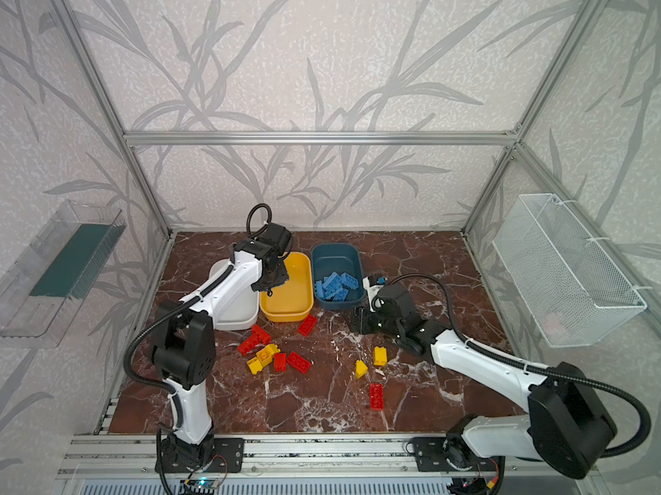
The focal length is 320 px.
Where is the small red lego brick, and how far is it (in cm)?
(280, 361), 87.6 cm
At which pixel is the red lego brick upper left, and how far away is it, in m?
(259, 336), 0.919 m
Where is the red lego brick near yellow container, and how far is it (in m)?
(310, 321), 0.961 m
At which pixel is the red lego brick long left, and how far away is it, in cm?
(246, 346), 90.3 cm
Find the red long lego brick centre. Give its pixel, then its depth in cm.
(294, 359), 88.9 cm
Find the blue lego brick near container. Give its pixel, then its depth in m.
(345, 279), 1.016 m
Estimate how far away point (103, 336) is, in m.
0.899
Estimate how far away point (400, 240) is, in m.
1.202
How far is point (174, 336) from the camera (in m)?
0.540
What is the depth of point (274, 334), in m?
0.958
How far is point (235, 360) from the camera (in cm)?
90.4
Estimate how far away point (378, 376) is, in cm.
87.5
